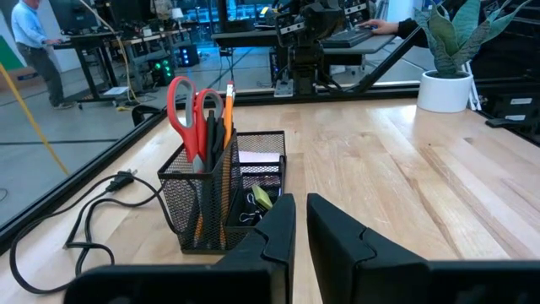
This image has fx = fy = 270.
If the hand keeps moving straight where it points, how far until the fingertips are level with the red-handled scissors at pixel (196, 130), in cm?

18.6

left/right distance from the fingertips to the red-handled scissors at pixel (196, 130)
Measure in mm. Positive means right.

-92

